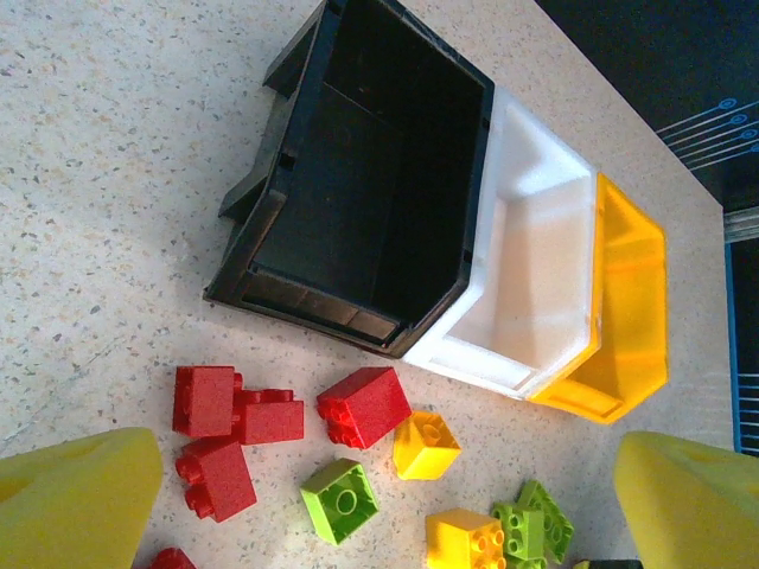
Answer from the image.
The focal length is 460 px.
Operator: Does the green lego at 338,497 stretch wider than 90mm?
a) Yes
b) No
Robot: b
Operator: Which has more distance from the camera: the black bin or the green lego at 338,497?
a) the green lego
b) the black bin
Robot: b
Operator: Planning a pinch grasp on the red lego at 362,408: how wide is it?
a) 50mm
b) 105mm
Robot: a
